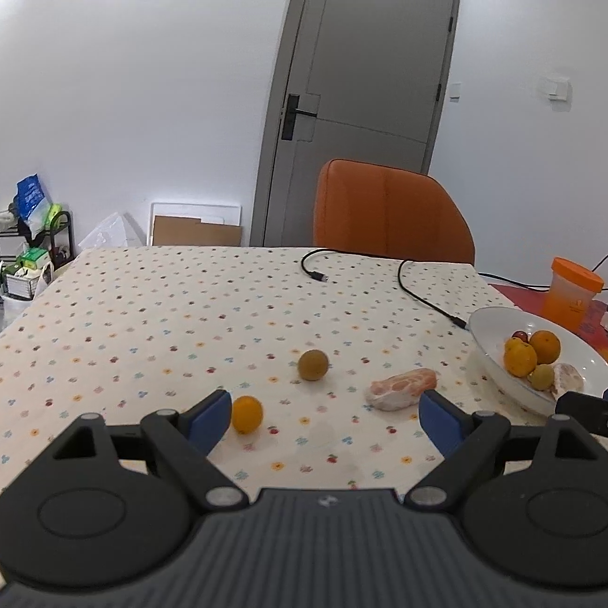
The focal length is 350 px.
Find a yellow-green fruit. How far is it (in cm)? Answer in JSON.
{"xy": [313, 362], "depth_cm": 28.5}
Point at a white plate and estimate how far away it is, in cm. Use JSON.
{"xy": [493, 323], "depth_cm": 39.2}
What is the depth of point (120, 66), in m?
1.133
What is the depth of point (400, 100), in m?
1.531
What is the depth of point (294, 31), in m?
1.251
